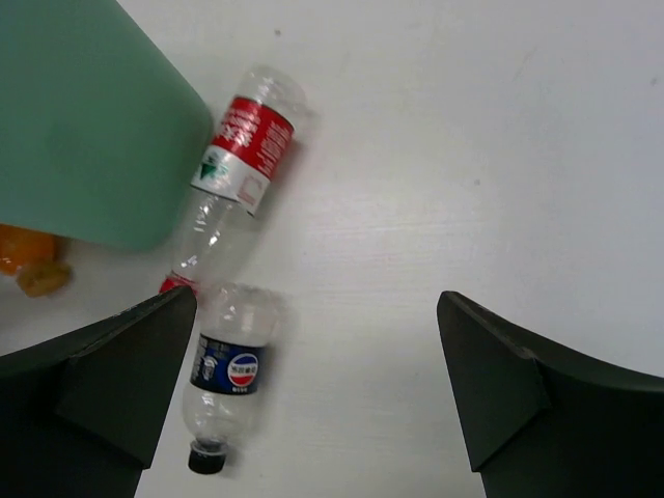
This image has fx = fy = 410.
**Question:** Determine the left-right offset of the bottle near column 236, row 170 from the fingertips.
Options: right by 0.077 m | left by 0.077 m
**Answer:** left by 0.077 m

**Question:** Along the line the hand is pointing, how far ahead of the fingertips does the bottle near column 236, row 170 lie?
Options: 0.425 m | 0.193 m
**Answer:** 0.193 m

